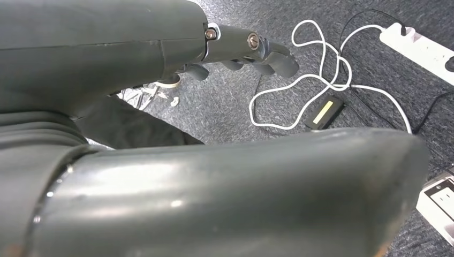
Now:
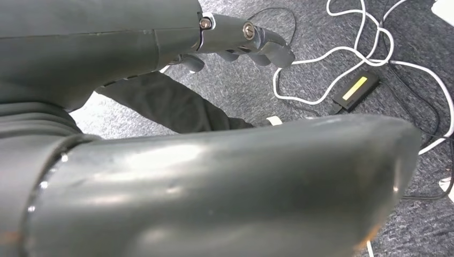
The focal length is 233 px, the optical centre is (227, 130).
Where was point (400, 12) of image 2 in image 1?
[355, 41]
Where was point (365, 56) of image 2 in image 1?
[330, 82]
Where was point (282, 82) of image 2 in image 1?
[258, 109]
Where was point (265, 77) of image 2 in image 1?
[242, 106]
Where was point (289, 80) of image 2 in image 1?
[264, 107]
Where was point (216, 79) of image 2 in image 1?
[196, 110]
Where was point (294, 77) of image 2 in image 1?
[268, 105]
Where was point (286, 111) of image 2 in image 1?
[264, 137]
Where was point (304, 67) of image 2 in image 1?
[277, 94]
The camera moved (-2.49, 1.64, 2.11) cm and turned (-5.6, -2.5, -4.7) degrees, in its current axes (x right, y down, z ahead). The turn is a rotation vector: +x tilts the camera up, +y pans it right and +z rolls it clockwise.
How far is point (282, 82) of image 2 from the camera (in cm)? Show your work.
Same point in image 1: (258, 109)
Lens distortion: small
Without the rotation = (258, 109) rotated by (5.6, 2.5, 4.7) degrees = (271, 89)
Parallax in x = 271 - 282 = -11 px
Pixels from centre = 271 - 227 = 44 px
Depth = (focal length * move right - pixels from centre * move ahead) / parallax = (233 * (-2.49) - 44 * 2.11) / (-11) = (-580.17 - 92.84) / (-11) = -673.01 / (-11) = 61.2 cm
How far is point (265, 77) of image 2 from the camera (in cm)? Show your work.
Same point in image 1: (242, 106)
Lens distortion: small
Without the rotation = (242, 106) rotated by (5.6, 2.5, 4.7) degrees = (255, 84)
Parallax in x = 255 - 265 = -10 px
Pixels from centre = 255 - 227 = 28 px
Depth = (focal length * move right - pixels from centre * move ahead) / parallax = (233 * (-2.49) - 28 * 2.11) / (-10) = (-580.17 - 59.08) / (-10) = -639.25 / (-10) = 63.9 cm
